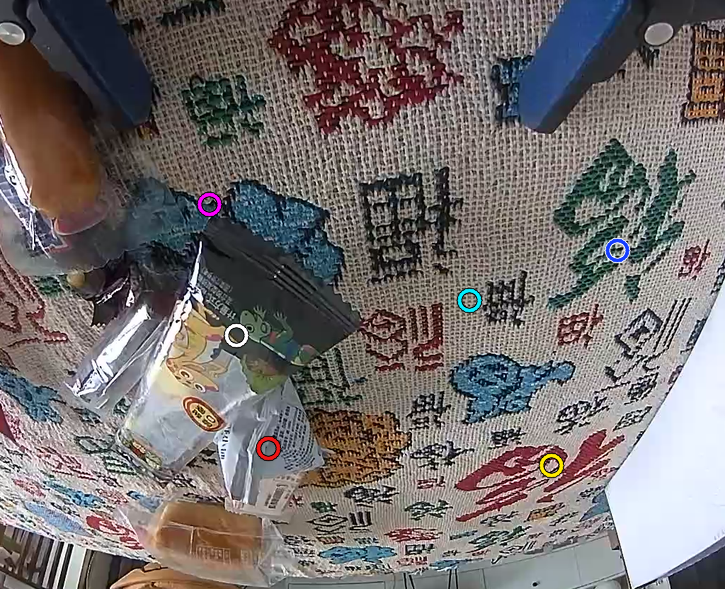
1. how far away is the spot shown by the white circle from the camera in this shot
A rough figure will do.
4 inches
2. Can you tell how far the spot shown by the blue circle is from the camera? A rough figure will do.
6 inches
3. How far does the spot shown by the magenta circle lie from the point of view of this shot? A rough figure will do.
5 inches
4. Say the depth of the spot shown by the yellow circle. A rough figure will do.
10 inches
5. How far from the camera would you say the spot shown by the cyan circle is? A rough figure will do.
6 inches
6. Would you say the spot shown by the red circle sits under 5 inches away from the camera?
no
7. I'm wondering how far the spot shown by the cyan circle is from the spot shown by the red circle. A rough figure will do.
4 inches
